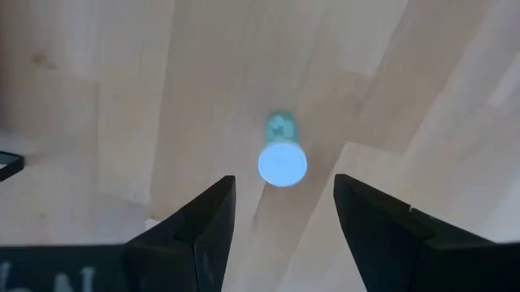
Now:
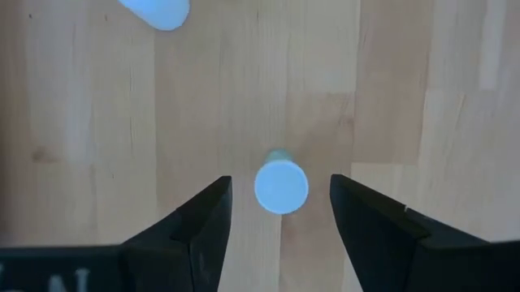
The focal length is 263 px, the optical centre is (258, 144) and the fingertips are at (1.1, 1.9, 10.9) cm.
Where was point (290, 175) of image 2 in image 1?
[293, 158]
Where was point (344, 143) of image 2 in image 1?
[347, 122]
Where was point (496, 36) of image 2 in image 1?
out of view
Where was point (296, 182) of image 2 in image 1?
[297, 163]
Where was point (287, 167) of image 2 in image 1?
[290, 150]
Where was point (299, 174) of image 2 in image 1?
[300, 157]
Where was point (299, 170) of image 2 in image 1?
[301, 153]
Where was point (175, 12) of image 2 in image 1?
out of view
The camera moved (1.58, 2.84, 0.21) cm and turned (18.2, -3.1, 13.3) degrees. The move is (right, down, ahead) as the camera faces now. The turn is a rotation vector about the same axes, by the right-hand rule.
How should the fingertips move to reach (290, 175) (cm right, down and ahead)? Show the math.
Same point in image 1: (293, 158)
Lens distortion: small
Without the rotation = (293, 158) rotated by (-18.2, 3.1, -13.3) degrees = (323, 235)
Disparity in y = 235 - 175 = 60 px
Pixels from centre = 235 - 144 = 91 px
Depth = (focal length * move down - pixels from centre * move ahead) / disparity = (263 * 2.84 - 91 * 0.21) / 60 = (746.92 - 19.11) / 60 = 727.81 / 60 = 12.1 cm
Right of the camera = (x - centre x) * depth / focal length = (290 - 258) * 12.1 / 263 = 1.5 cm
Down from the camera = (y - centre y) * depth / focal length = (175 - 144) * 12.1 / 263 = 1.4 cm
Offset = (right, down, depth) - fingertips = (1.5, 1.4, 12.1) - (1.1, 1.9, 10.9) = (0.4, -0.5, 1.2) cm
Between the fingers? maybe
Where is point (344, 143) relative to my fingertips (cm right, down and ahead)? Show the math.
Same point in image 1: (347, 122)
Lens distortion: small
Without the rotation = (347, 122) rotated by (-18.2, 3.1, -13.3) degrees = (366, 184)
Disparity in y = 184 - 143 = 41 px
Pixels from centre = 184 - 144 = 40 px
Depth = (focal length * move down - pixels from centre * move ahead) / disparity = (263 * 2.84 - 40 * 0.21) / 41 = (746.92 - 8.4) / 41 = 738.52 / 41 = 18.0 cm
Right of the camera = (x - centre x) * depth / focal length = (344 - 258) * 18.0 / 263 = 5.9 cm
Down from the camera = (y - centre y) * depth / focal length = (143 - 144) * 18.0 / 263 = -0.1 cm
Offset = (right, down, depth) - fingertips = (5.9, -0.1, 18.0) - (1.1, 1.9, 10.9) = (4.8, -2.0, 7.1) cm
Between the fingers? no
